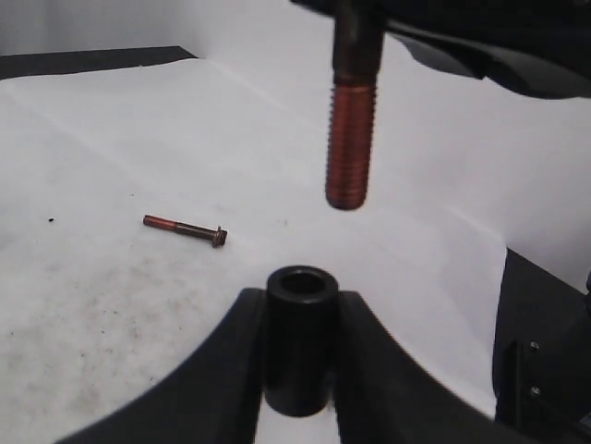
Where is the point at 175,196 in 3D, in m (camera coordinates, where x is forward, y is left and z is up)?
(0.458, 0.121, 0.006)

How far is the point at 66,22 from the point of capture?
0.904 metres

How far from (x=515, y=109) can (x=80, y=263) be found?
0.560 meters

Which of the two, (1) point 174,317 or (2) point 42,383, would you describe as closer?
(2) point 42,383

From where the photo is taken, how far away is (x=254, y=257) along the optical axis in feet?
1.404

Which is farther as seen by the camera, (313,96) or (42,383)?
(313,96)

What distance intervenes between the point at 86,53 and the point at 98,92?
12.3 centimetres

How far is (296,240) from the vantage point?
477 millimetres

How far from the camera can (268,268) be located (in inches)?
16.69

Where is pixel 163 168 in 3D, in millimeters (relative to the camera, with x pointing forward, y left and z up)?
(490, 142, 36)

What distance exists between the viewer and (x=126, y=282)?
13.61 inches

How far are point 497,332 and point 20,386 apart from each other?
1.416 ft

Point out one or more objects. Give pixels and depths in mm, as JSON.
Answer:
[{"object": "short black cylindrical metal sleeve", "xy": [300, 339], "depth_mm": 105}, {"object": "copper-coloured threaded steel bolt", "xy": [351, 140], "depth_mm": 90}]

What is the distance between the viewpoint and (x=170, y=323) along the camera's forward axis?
1.087 ft

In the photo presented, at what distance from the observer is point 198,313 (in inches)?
13.75

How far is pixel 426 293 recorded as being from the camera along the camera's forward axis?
1.610 ft

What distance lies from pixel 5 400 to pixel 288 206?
33.2 centimetres

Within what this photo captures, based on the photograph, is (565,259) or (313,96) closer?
(565,259)
